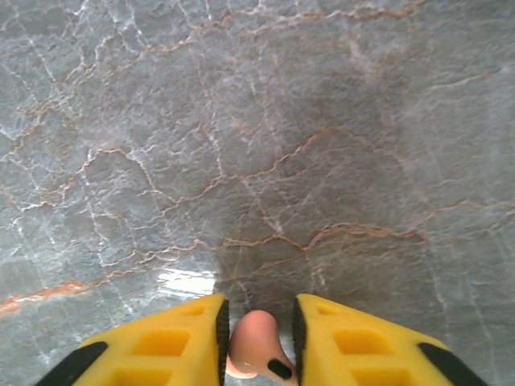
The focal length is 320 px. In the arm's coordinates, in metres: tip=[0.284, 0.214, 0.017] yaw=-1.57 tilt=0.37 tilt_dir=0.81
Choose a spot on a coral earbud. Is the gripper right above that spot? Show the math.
Coral earbud: pixel (255, 346)
Spot straight below the gripper: (261, 308)
Error right in the picture ≈ 0.001 m
Error up in the picture ≈ -0.005 m
Picture right, in the arm's axes = (cos(yaw), sin(yaw)) = (cos(-1.57), sin(-1.57)) = (0.001, -1.000)
Picture up, in the arm's axes = (-sin(yaw), cos(yaw)) = (1.000, 0.001)
Move = error right * picture right + error up * picture up = 0.001 * (0.001, -1.000) + (-0.005) * (1.000, 0.001) = (-0.005, -0.001) m
Goal = tip + move = (0.284, 0.214) + (-0.005, -0.001) = (0.279, 0.213) m
Distance to move = sqrt((-0.005)^2 + (-0.001)^2) = 0.005 m
Lined up (within 0.02 m)? 0.005 < 0.02, so yes
